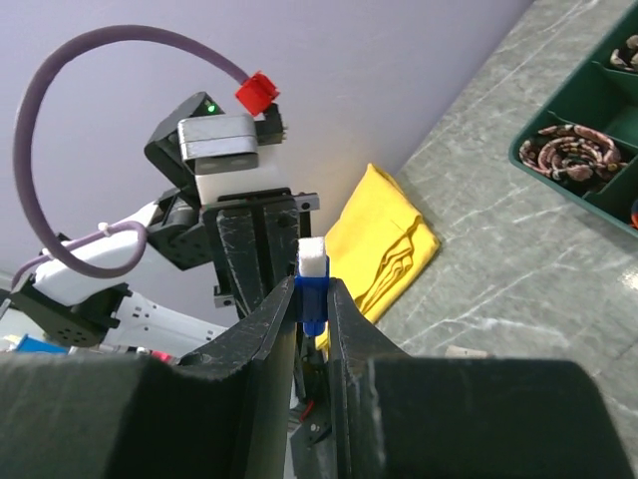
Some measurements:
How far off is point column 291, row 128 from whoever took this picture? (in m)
0.747 m
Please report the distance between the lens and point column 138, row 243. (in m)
0.371 m
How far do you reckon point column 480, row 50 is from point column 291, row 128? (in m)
0.387 m
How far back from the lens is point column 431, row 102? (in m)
0.766 m
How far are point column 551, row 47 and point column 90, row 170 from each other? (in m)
0.788 m
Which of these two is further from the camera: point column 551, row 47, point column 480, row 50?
Point column 480, row 50
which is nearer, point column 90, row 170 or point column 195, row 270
Point column 90, row 170
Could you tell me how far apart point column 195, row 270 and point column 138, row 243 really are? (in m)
0.513 m
